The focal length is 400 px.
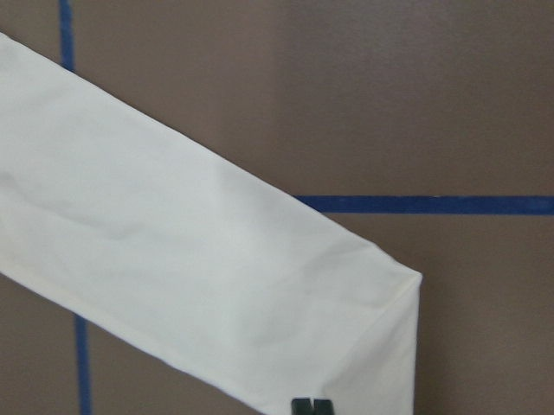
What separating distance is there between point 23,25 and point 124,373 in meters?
0.246

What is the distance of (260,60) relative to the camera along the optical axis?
23.6 cm

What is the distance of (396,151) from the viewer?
0.732ft

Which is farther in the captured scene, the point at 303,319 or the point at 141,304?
the point at 141,304

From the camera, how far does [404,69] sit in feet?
0.718

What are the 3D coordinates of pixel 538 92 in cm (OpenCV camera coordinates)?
(13.4, -5.9, 20.6)

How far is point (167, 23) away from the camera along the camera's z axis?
247 millimetres

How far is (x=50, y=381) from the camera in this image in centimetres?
28.5

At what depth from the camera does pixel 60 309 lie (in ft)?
0.917

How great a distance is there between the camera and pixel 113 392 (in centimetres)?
27.4

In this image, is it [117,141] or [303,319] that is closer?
[303,319]

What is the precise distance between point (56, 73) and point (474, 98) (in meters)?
0.260

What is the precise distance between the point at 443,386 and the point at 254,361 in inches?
4.33

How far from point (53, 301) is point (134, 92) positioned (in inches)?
6.06

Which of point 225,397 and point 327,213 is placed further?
point 225,397

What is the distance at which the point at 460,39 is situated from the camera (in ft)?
0.694

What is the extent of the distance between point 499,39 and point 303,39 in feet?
0.339

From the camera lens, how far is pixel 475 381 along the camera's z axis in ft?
0.739

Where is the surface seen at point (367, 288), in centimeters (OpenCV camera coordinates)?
(4.9, 4.5, 22.1)

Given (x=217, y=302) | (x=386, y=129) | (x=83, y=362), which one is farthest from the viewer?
(x=83, y=362)

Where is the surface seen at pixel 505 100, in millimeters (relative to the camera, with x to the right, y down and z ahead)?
(119, -55, 209)

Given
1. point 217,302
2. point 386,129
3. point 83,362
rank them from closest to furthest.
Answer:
1. point 386,129
2. point 217,302
3. point 83,362

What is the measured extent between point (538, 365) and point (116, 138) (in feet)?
0.922
